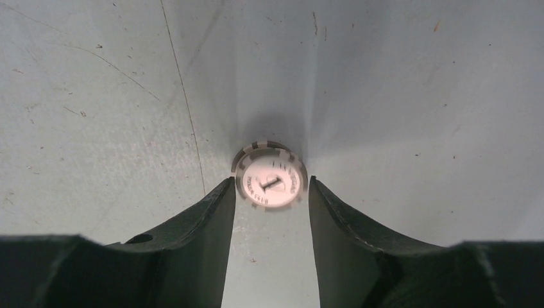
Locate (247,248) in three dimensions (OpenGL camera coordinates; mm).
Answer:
(-19, -68, -201)

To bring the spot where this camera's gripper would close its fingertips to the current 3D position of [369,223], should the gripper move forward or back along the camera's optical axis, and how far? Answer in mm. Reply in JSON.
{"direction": "back", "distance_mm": 61}

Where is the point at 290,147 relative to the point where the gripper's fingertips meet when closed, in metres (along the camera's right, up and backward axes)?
(0.011, 0.020, -0.012)

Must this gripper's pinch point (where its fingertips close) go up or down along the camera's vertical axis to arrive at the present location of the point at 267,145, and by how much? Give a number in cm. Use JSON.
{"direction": "up", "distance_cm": 2.2}

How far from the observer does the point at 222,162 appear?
163 millimetres

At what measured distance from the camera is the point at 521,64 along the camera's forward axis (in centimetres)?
14.5

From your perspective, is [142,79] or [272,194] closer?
[142,79]

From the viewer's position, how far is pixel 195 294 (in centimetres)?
7.2

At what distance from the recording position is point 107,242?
0.19m

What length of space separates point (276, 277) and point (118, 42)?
0.19 m

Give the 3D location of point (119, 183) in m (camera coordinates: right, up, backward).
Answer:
(-0.093, -0.017, -0.165)

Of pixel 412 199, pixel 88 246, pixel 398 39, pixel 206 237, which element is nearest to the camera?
pixel 88 246

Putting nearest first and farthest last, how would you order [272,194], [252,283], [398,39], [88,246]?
[88,246] → [398,39] → [272,194] → [252,283]

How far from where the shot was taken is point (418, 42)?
5.35 inches

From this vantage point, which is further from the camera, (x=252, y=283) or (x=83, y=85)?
(x=252, y=283)

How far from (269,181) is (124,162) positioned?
0.08 metres

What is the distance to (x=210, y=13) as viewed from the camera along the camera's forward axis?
12.4 centimetres

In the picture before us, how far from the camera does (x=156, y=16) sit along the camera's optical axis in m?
0.12

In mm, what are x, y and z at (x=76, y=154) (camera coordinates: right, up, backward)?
(-111, 0, -154)

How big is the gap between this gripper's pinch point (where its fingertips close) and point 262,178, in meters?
0.007

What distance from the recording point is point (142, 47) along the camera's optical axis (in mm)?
129

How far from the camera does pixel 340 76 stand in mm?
142

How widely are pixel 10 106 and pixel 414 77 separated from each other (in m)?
0.21

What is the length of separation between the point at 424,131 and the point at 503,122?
0.05 m

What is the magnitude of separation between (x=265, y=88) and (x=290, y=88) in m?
0.01

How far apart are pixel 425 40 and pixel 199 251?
140 millimetres
